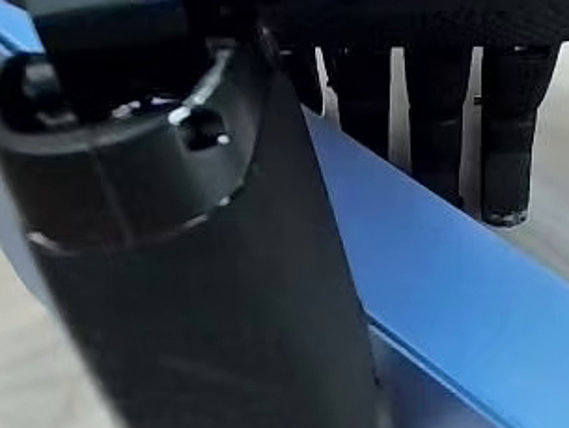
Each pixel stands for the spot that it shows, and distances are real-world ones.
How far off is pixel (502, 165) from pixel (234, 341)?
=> around 10.8cm
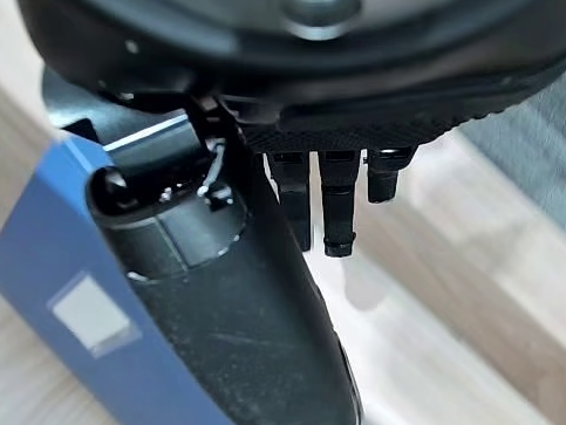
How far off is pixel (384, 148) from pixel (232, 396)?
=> around 6.4cm
